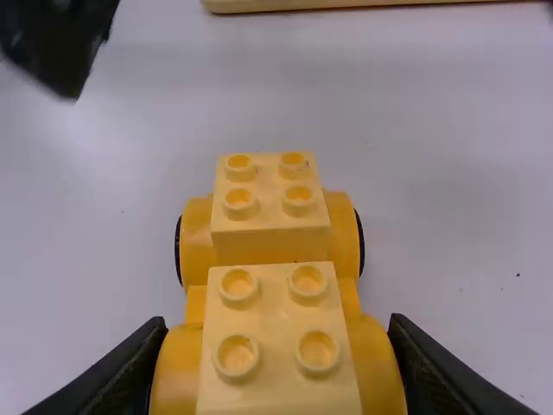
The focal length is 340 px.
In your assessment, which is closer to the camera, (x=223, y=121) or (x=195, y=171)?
(x=195, y=171)

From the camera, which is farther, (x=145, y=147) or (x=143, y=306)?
(x=145, y=147)

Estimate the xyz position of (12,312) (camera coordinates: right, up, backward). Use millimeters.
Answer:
(-101, -38, -128)

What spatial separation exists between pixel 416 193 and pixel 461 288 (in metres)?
0.051

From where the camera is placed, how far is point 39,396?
0.106 meters

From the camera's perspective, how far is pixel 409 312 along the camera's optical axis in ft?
0.385

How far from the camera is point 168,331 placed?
86mm

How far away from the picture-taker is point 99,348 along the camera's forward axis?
116 mm

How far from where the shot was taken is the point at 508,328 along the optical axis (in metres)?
0.111

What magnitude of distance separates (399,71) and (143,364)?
9.69 inches

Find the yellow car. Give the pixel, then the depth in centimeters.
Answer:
(269, 247), 9.7 centimeters

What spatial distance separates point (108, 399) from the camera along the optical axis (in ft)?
0.202

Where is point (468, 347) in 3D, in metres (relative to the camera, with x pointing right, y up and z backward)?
(0.062, -0.044, -0.108)

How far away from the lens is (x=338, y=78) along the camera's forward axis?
0.242 m

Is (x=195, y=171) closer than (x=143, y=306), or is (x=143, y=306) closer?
(x=143, y=306)

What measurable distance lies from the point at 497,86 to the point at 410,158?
10.4 cm

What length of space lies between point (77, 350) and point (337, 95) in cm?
19.9

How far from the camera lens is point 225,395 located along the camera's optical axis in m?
0.066
